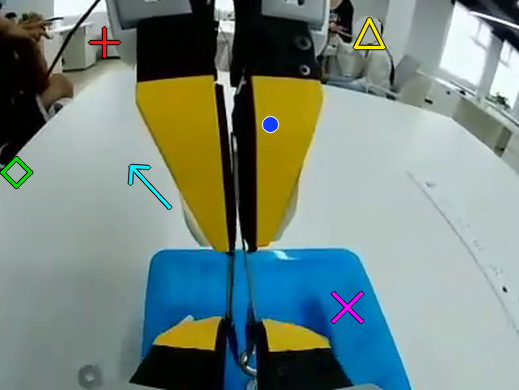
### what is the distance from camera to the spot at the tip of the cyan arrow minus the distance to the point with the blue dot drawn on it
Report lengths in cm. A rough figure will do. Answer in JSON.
{"result_cm": 22}

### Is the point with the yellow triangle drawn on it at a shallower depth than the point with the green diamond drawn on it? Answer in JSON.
{"result": false}

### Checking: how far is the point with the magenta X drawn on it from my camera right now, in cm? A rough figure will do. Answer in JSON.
{"result_cm": 16}

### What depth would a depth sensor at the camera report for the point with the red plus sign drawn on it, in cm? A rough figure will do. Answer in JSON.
{"result_cm": 345}

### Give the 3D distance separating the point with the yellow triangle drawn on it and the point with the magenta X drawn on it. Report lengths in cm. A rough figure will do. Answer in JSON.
{"result_cm": 240}

